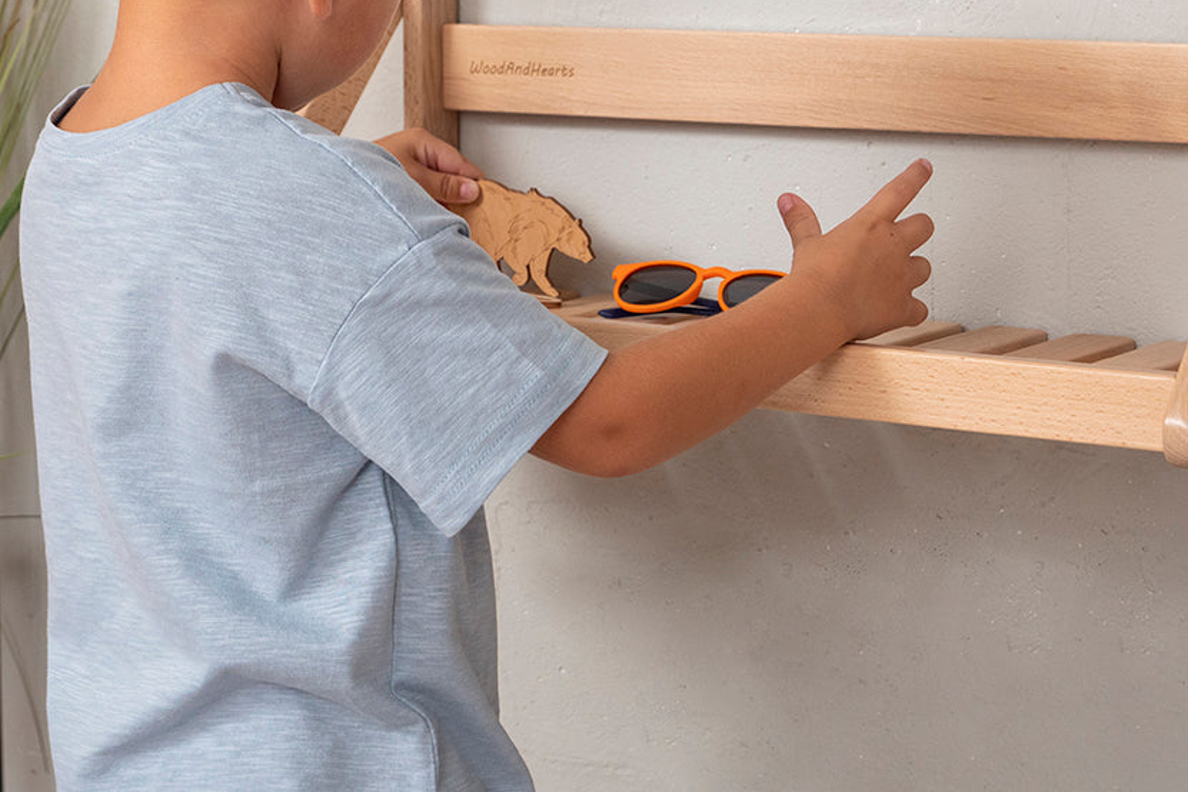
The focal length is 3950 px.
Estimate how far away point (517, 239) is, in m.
2.180
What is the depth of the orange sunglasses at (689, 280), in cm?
210.9
